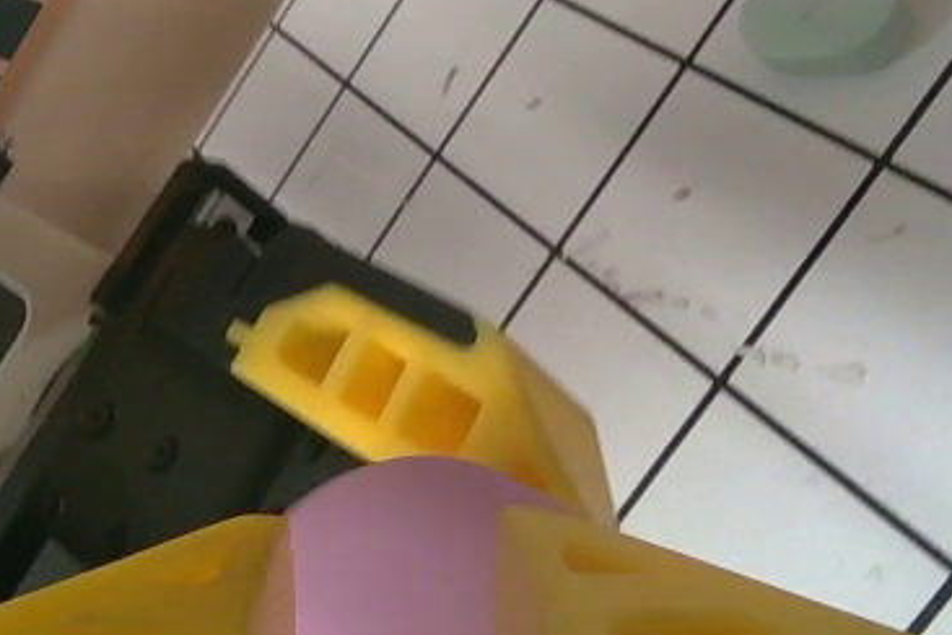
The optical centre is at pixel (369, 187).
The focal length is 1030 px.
quick one: x, y, z of the purple lid from the camera in cm? axes x right, y up, z backward.
Answer: (0.3, -4.7, -11.2)
